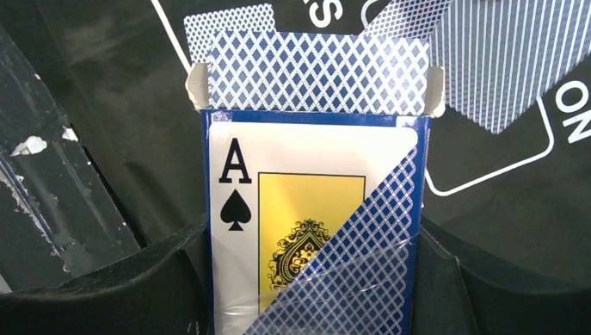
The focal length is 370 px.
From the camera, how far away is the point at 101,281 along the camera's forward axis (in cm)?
8.1

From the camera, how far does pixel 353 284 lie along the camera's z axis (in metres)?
0.112

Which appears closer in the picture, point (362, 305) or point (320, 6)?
point (362, 305)

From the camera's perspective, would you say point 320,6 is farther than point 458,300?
Yes

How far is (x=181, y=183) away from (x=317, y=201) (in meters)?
0.202

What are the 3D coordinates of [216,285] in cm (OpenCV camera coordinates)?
(-2.4, 3.6, 11.7)

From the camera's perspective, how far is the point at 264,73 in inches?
4.18

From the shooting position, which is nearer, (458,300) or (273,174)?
(458,300)

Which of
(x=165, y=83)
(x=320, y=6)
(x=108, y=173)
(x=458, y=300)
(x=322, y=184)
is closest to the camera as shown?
(x=458, y=300)

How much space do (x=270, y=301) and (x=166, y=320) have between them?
33 millimetres

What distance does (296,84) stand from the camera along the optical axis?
0.106 metres

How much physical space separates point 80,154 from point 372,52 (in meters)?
0.269

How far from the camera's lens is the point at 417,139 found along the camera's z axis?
0.103 metres

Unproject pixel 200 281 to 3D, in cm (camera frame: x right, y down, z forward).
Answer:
(-2.9, 3.5, 11.7)

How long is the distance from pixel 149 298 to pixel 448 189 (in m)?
0.237

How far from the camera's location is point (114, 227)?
0.306 metres

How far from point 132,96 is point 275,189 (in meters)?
0.210

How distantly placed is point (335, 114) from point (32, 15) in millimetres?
275

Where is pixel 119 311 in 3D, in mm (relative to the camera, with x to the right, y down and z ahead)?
(-33, 27, 72)

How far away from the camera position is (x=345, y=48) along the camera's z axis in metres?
0.104

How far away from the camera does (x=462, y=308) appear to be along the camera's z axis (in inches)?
3.23

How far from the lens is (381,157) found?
0.345 ft

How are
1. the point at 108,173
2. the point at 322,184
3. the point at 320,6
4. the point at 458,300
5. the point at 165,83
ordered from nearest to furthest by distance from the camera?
the point at 458,300 → the point at 322,184 → the point at 320,6 → the point at 165,83 → the point at 108,173
